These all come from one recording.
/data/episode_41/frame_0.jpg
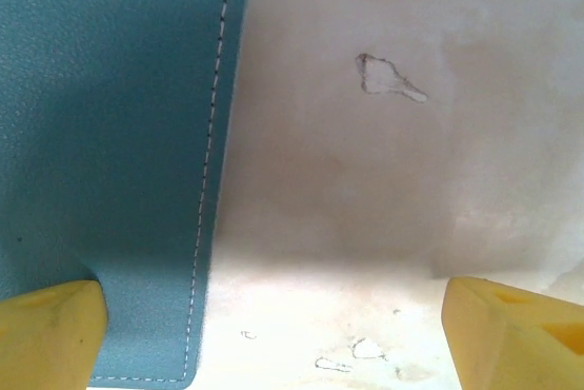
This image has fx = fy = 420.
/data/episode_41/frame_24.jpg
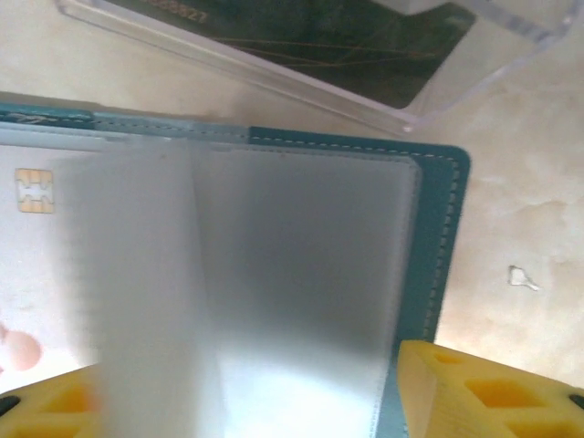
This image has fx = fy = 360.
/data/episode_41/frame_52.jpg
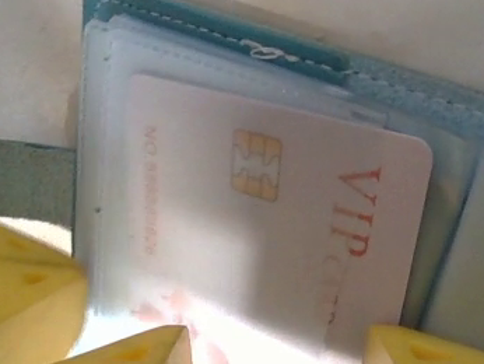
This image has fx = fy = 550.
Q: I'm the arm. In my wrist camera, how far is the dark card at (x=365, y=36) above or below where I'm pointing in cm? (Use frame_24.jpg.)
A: up 7.6
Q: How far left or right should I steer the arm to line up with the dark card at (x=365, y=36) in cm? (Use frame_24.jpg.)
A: right 2.0
